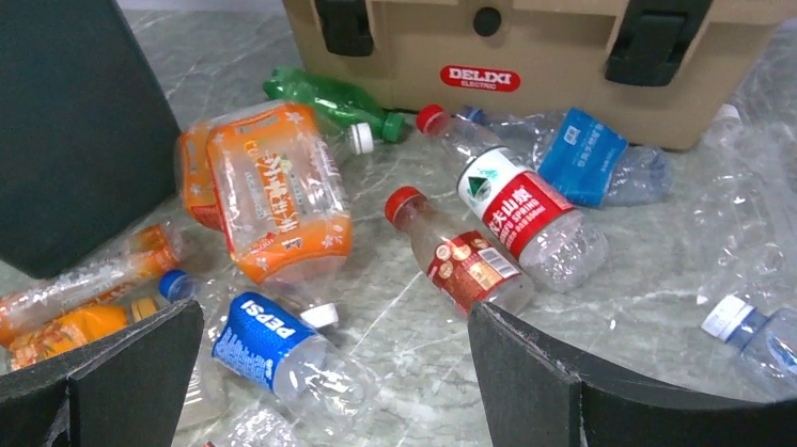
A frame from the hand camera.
Prompt: The red-capped bottle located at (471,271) stays where it is. Does the cap located at (732,309) need to be moved left or right to reach it?
Response: Left.

Prompt: If the gripper moves 20 cm forward, will its fingertips undershoot the cap located at (732,309)?
Response: No.

